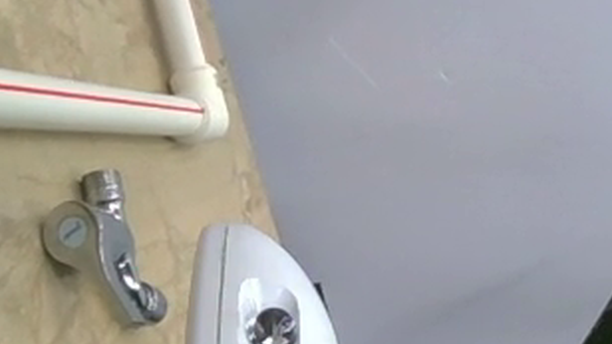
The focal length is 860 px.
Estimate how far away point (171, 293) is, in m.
0.52
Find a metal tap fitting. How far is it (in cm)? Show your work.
Location: (88, 233)
Endpoints: (78, 200), (123, 323)
Apparent size = √((123 - 78)² + (323 - 200)²) = 131 px
Actual size ≈ 6.4 cm
Depth = focal length · actual size / apparent size = 860 · 6.4 / 131 = 42.0 cm
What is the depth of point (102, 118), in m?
0.43
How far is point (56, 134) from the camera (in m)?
0.43
